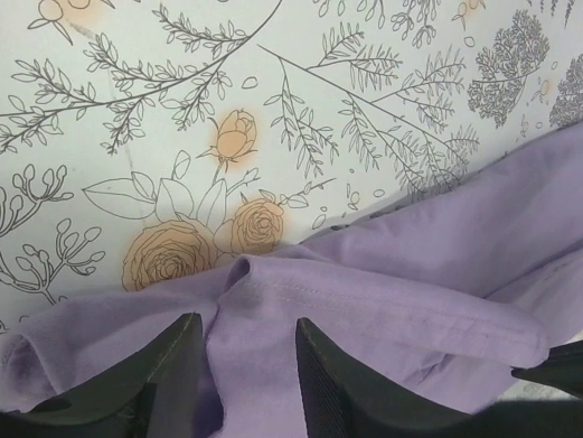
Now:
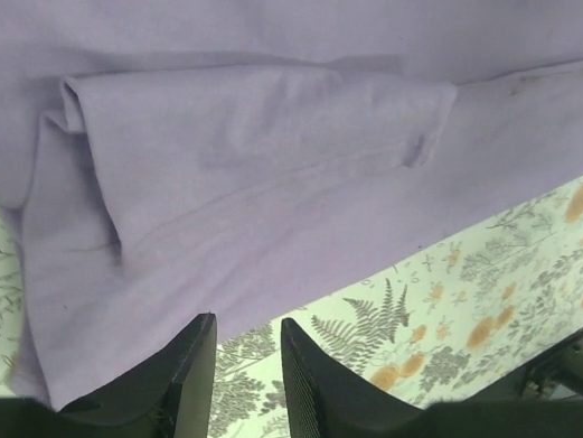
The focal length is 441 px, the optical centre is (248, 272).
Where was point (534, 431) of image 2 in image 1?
on the gripper
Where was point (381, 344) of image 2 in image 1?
out of view
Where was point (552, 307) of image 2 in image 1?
hidden
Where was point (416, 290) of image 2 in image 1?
out of view
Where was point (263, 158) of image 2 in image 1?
hidden
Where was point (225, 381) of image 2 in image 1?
out of view
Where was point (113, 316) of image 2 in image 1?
out of view
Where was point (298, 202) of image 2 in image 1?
hidden
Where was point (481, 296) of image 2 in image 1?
hidden
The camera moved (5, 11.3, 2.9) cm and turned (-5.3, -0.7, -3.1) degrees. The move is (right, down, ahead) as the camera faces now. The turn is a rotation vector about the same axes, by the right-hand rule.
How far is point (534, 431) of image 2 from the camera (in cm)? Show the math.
Same point in image 1: it moves with the camera, so can't triangulate
Depth ≈ 3.2 cm
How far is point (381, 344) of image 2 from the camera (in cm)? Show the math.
Same point in image 1: out of view, so can't triangulate
Depth ≈ 38.2 cm
